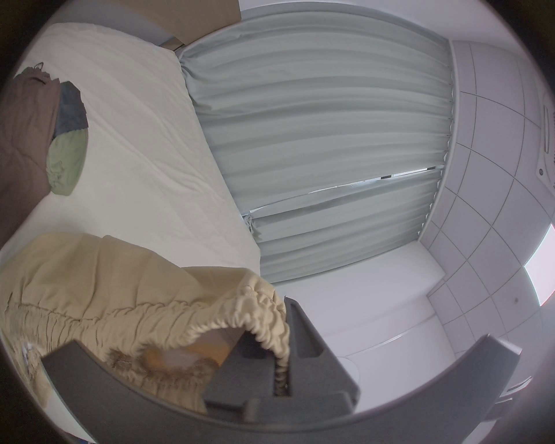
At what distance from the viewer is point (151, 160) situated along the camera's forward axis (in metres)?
0.41

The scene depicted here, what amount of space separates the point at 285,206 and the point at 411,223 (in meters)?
1.93

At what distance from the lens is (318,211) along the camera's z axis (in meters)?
1.41

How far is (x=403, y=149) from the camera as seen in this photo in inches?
43.23

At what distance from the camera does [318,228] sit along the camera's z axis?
1572 millimetres

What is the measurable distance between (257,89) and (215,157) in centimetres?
58.2

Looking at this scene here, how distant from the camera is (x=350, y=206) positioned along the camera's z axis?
1.41 m

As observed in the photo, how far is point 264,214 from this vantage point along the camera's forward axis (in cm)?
144.5

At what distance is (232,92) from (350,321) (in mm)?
2701

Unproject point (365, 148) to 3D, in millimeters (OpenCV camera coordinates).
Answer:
(763, -636, 1101)

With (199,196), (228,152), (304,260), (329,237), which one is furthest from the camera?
(304,260)

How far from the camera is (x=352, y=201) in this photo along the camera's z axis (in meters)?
1.37

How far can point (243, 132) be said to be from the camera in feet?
3.19

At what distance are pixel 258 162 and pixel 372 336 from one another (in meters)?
2.71

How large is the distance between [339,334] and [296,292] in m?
0.92

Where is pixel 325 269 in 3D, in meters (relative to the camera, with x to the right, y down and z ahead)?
(0.697, 0.673, 2.036)

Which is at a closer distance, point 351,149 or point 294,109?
point 294,109

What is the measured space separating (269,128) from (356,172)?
85.3cm

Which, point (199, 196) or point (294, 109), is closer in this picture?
point (199, 196)

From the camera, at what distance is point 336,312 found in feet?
5.82

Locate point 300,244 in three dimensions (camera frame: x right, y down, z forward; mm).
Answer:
(272, 263, 1737)

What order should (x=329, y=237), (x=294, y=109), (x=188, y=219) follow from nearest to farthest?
1. (x=188, y=219)
2. (x=294, y=109)
3. (x=329, y=237)

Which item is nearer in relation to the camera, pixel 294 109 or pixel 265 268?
pixel 294 109
